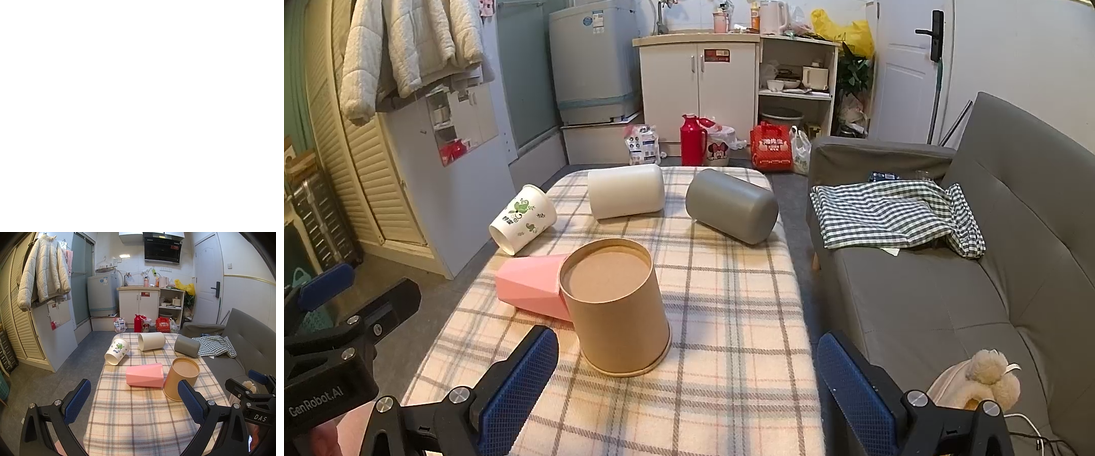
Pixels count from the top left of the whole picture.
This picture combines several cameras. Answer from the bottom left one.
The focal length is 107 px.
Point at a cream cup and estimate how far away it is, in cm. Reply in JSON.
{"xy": [151, 341], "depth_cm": 41.5}
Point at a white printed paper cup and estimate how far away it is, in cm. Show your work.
Position in the image: (117, 351)
Endpoints: (110, 364), (124, 339)
Apparent size = √((124 - 110)² + (364 - 339)²) = 29 px
Real size ≈ 10.3 cm
Distance from the camera = focal length · real size / apparent size = 107 · 10.3 / 29 = 38.0 cm
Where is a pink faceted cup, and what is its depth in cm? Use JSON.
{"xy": [145, 375], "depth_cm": 26.2}
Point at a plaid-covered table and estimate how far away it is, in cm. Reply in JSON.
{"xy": [138, 418], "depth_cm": 20.9}
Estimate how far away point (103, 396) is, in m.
0.259
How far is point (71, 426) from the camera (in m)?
0.530
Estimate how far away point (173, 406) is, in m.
0.230
